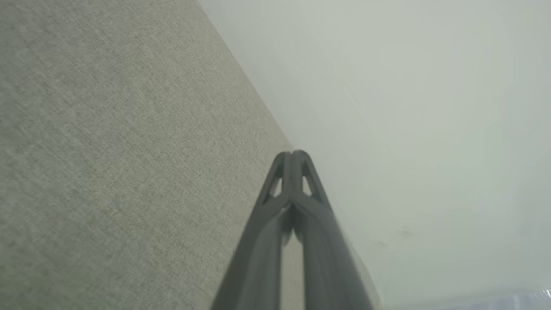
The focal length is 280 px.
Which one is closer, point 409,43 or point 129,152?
point 129,152

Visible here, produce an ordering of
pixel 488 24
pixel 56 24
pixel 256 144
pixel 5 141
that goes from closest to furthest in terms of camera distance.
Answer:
1. pixel 5 141
2. pixel 56 24
3. pixel 256 144
4. pixel 488 24

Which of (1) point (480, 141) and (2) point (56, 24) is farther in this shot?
(1) point (480, 141)

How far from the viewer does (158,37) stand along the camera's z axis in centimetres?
25.8

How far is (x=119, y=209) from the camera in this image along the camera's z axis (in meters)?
0.176

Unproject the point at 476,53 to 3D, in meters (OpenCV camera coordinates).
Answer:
(0.424, -0.214, 0.528)

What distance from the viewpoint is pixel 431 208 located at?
2.584 ft

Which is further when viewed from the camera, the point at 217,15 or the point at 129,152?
the point at 217,15

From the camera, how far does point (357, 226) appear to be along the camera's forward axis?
0.862 m

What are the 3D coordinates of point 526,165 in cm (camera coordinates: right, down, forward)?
(67.5, 3.2, 66.9)

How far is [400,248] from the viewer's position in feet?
2.970

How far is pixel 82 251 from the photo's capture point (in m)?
0.154

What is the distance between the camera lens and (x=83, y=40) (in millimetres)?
190

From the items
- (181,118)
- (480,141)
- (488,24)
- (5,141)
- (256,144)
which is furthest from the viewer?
(480,141)

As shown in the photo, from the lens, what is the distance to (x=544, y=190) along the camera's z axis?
70.8cm

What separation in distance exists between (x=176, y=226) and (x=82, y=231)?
0.060 meters

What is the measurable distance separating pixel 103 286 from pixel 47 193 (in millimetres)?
56

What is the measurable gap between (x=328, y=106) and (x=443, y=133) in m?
0.296

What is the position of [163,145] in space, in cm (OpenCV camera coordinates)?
(-8.2, -0.7, 21.9)

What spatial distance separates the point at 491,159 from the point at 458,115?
0.590 feet

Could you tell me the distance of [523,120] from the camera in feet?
1.965

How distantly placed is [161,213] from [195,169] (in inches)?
2.02

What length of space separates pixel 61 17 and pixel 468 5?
2.047 feet
